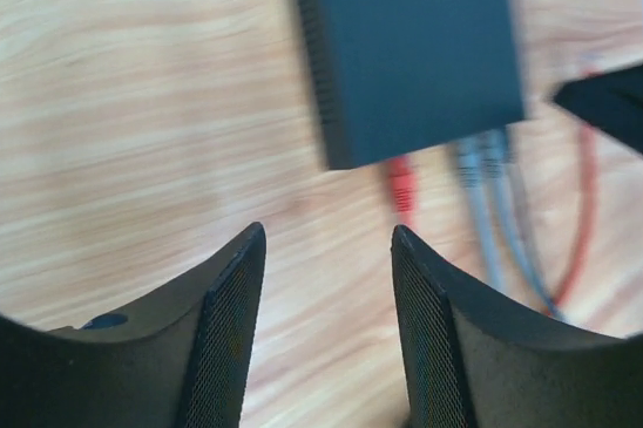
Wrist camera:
- left or right of the gripper, the switch at pixel (417, 58)?
- Right.
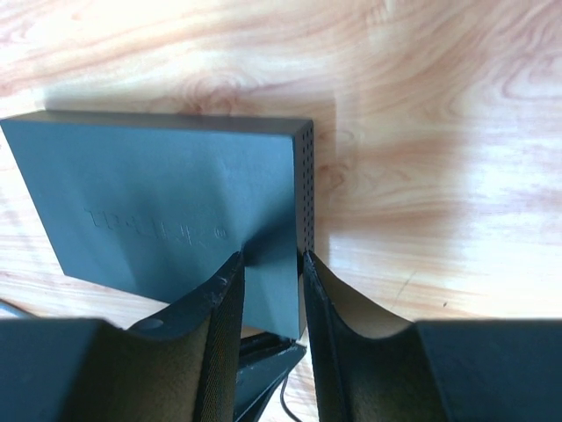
- left or right of the gripper, the switch box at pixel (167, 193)?
- Left.
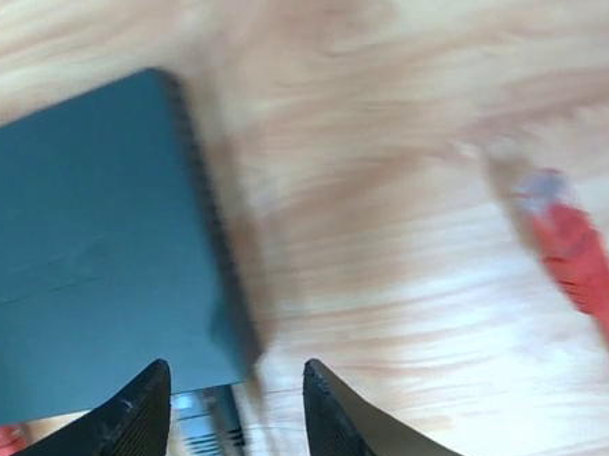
- left or right of the gripper, the loose plug at pixel (564, 247)?
- Right.
